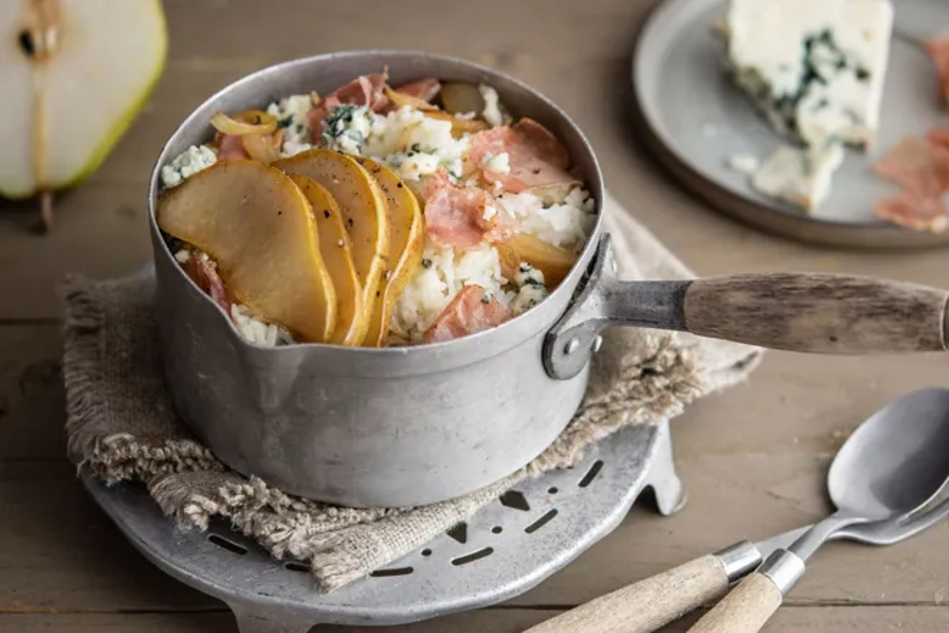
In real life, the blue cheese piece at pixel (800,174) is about 4.4 centimeters long.
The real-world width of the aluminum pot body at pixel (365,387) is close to 15.8 centimeters.
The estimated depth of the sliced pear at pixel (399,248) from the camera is 63.2 centimeters.
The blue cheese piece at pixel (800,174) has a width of 3.1 centimeters.
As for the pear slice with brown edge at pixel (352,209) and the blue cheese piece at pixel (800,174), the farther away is the blue cheese piece.
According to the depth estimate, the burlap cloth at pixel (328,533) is 64.8 centimeters from the camera.
